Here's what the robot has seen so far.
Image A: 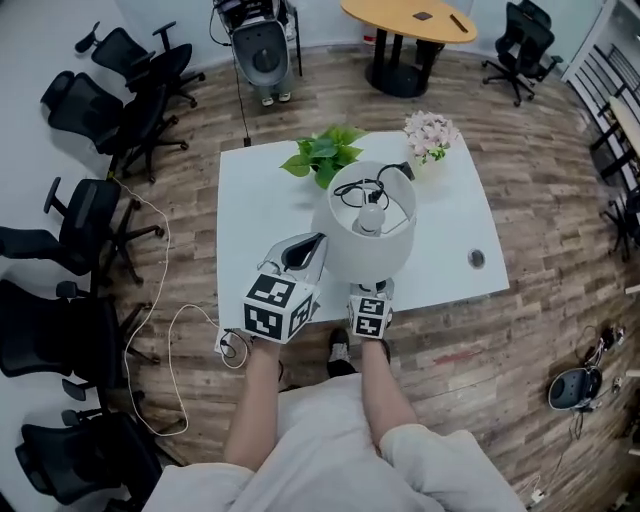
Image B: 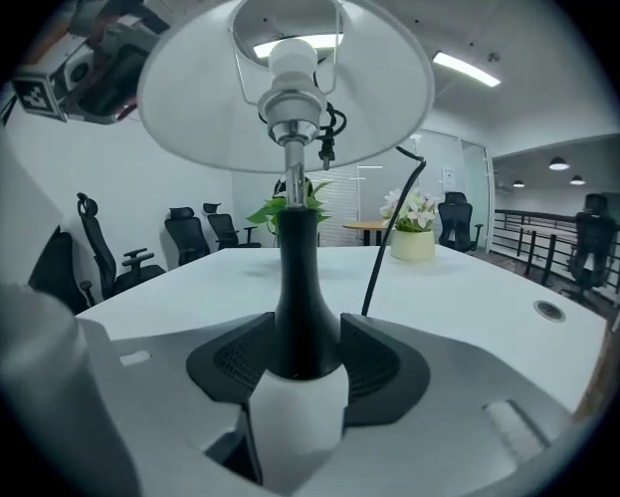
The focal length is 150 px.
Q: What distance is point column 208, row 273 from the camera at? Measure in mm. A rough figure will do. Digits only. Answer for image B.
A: 327
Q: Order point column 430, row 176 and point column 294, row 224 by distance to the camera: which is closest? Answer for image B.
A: point column 294, row 224
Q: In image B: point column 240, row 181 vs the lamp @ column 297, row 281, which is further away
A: point column 240, row 181
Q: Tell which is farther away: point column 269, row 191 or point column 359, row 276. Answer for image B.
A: point column 269, row 191
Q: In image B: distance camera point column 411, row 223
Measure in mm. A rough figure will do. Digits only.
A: 318
